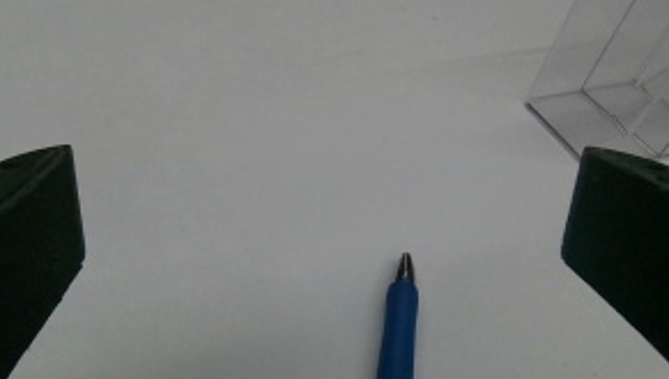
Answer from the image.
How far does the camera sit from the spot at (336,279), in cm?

That's 19.9 cm.

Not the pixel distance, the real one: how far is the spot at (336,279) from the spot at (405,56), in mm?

roughly 168 mm

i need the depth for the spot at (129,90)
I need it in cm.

25.6 cm or so.

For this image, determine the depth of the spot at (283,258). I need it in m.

It's 0.202 m away.

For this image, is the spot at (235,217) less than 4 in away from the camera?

no

